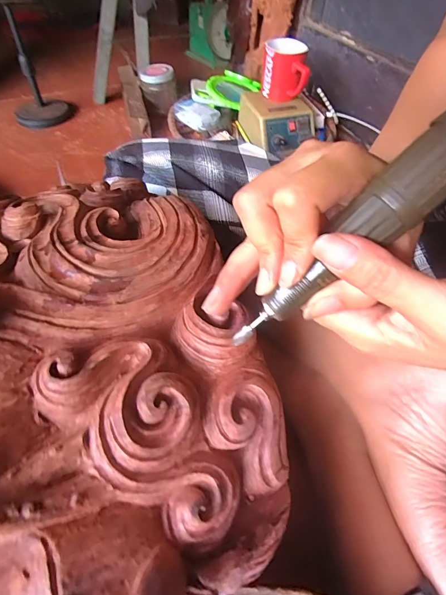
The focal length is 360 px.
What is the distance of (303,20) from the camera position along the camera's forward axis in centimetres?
73.2

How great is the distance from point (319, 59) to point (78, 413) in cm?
83.3

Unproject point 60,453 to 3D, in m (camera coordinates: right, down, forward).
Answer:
(-0.067, 0.062, 0.160)

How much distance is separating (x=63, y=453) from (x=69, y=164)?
23.37 inches

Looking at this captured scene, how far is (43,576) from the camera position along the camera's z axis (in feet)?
0.494

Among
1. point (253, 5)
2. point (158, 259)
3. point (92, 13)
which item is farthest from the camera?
point (92, 13)

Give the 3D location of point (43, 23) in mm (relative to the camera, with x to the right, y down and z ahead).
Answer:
(-545, -834, 981)

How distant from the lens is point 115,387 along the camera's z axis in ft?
0.582

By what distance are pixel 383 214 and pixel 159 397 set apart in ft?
0.421

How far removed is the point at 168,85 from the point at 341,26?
37.7cm

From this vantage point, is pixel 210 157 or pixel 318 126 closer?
pixel 210 157

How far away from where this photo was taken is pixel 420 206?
0.147m

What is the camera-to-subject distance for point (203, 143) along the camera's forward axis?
0.405 metres

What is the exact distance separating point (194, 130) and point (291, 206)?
642mm

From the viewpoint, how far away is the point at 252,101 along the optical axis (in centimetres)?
65.9

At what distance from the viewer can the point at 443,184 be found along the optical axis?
0.142 metres

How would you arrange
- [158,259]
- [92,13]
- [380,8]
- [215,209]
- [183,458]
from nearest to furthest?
[183,458] < [158,259] < [215,209] < [380,8] < [92,13]

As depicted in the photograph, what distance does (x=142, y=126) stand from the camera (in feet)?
2.211

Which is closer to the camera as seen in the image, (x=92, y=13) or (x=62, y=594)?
(x=62, y=594)

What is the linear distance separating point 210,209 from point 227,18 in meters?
0.810

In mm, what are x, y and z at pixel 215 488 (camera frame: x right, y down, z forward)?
(-3, 85, 181)

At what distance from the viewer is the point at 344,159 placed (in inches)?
6.04
